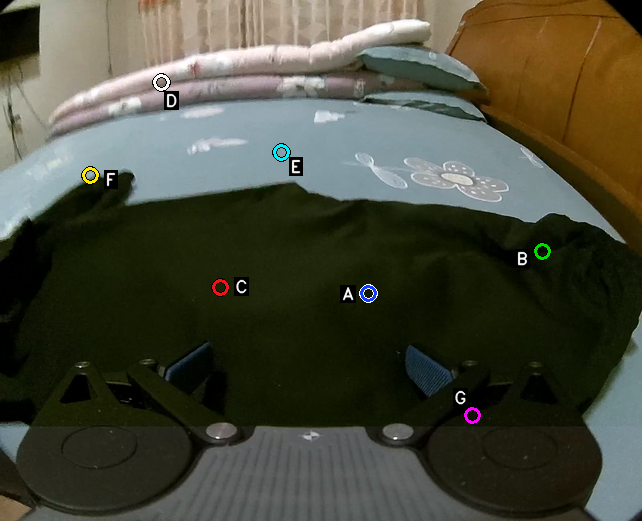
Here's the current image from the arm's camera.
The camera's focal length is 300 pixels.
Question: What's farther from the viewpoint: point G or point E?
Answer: point E

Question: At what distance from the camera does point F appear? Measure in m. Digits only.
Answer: 0.413

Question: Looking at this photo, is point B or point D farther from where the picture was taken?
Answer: point D

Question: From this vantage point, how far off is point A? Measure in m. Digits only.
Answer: 0.184

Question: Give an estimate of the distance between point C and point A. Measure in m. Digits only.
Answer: 0.097

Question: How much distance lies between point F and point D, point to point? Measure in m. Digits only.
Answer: 0.768

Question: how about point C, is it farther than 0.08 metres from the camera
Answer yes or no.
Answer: yes

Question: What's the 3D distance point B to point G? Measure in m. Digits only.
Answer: 0.196

